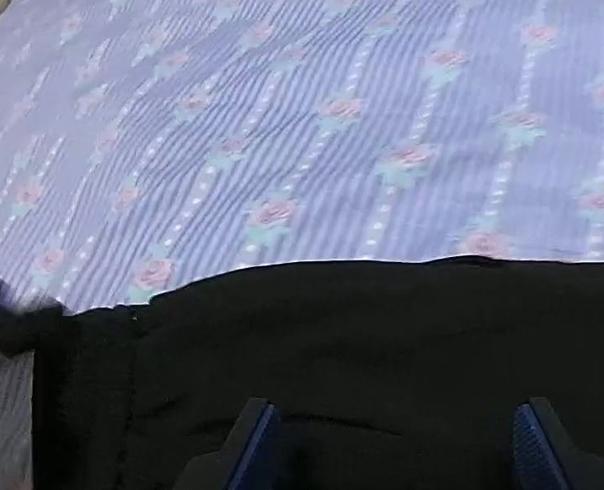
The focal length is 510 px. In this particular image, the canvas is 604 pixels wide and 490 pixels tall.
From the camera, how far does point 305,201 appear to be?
0.257 metres

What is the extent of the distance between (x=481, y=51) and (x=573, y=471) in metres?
0.282

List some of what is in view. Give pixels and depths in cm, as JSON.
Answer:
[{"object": "black pants", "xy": [556, 363], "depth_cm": 16.5}]

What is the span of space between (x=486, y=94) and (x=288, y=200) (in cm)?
13.0

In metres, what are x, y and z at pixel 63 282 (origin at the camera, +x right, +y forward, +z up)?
(-0.138, 0.273, -0.020)

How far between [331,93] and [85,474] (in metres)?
0.244

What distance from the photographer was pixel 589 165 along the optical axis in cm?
23.2

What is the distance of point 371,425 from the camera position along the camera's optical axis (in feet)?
0.527

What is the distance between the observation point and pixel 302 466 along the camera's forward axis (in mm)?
157

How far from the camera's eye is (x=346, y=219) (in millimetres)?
244

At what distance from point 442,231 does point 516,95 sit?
0.107m

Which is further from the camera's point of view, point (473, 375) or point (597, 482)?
point (473, 375)

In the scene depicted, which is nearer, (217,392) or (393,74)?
(217,392)

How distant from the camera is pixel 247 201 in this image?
0.875 ft

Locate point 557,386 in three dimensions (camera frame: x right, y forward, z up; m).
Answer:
(0.089, 0.160, -0.050)

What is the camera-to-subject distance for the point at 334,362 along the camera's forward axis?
6.97 inches

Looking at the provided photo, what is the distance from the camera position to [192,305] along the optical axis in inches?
7.83

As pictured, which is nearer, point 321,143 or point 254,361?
point 254,361
